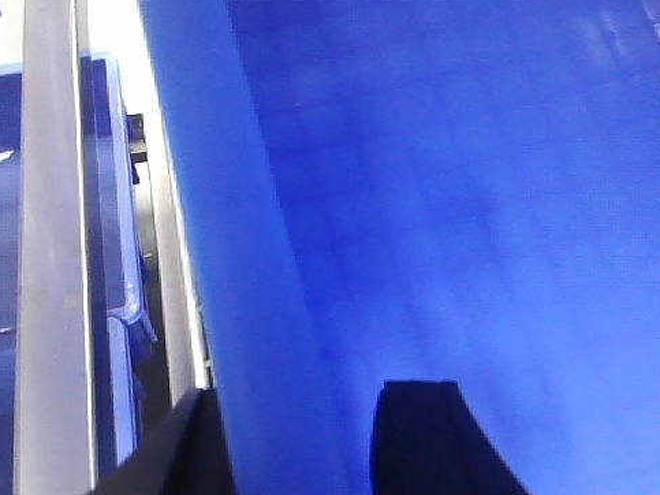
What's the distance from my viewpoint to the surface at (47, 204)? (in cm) 39.3 cm
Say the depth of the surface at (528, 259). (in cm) 27.3 cm
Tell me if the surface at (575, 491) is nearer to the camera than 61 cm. Yes
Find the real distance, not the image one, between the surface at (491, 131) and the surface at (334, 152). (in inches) 2.7 in
